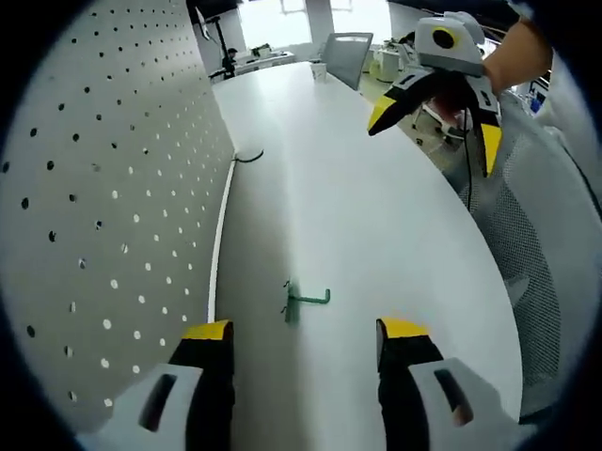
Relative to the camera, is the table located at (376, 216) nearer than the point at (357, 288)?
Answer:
no
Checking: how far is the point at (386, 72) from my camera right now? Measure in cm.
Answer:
Approximately 276.1 cm.
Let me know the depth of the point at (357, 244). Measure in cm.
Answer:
It's about 21.7 cm away.
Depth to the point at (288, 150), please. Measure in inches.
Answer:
About 13.7 in.
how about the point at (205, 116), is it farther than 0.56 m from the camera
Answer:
no
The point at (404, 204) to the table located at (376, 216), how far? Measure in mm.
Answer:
It's about 48 mm.
